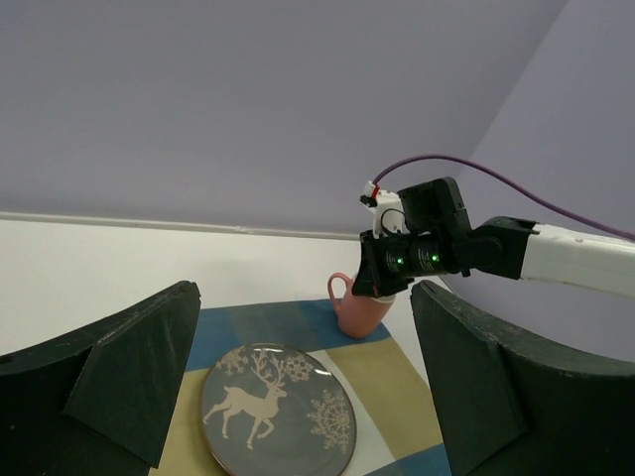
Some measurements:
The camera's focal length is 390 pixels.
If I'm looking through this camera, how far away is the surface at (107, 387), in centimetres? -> 8.7
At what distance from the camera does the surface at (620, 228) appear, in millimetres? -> 734
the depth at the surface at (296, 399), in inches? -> 21.1
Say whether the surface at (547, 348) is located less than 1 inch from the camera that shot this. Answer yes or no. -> no
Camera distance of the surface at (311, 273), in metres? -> 0.807
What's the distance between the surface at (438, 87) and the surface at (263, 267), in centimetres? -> 53.4
